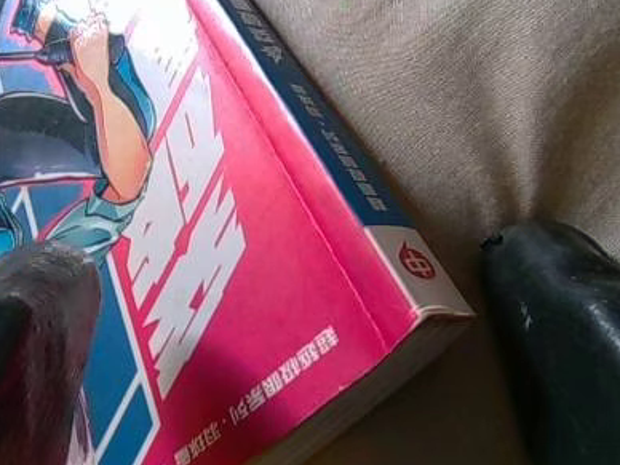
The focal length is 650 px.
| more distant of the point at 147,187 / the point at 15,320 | The point at 147,187 |
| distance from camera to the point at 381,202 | 3.7in |
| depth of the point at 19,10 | 7.3in |
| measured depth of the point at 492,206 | 3.9in |
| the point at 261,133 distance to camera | 4.1in |
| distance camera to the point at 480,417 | 3.7in |
